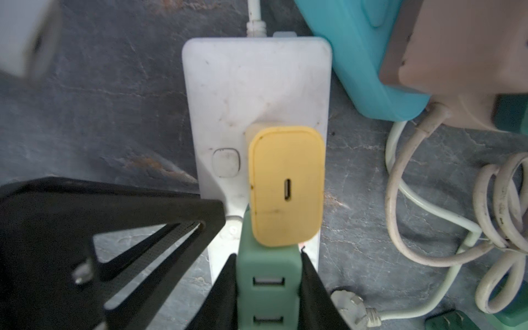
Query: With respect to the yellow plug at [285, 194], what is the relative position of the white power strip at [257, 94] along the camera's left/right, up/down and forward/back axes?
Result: Left 11 millimetres; up 45 millimetres; forward 29 millimetres.
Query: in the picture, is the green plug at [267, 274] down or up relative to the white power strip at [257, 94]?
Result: Down.
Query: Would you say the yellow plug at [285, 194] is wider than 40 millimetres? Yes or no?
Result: No.
